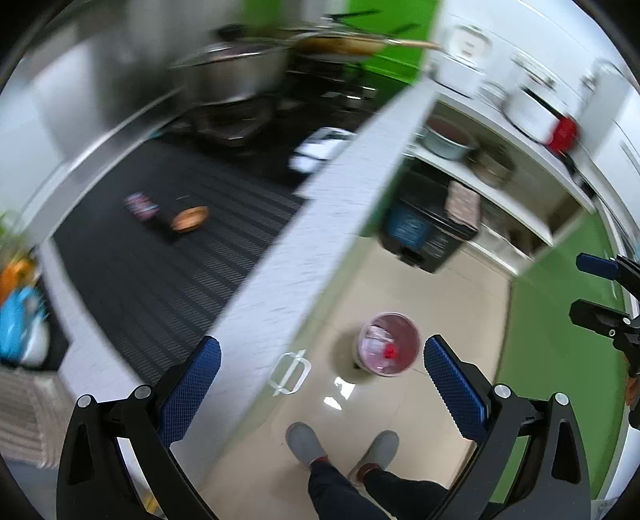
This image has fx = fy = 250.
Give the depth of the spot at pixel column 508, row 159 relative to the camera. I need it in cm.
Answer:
~87.3 centimeters
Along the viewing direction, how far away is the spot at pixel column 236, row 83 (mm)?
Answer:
~291 millimeters
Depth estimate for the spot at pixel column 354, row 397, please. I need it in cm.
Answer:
~89.9 centimeters
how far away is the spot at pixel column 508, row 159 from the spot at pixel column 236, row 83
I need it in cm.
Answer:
~124.0 centimeters
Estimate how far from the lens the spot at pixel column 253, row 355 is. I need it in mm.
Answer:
~220 millimeters
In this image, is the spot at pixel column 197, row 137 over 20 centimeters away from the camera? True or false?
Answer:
true
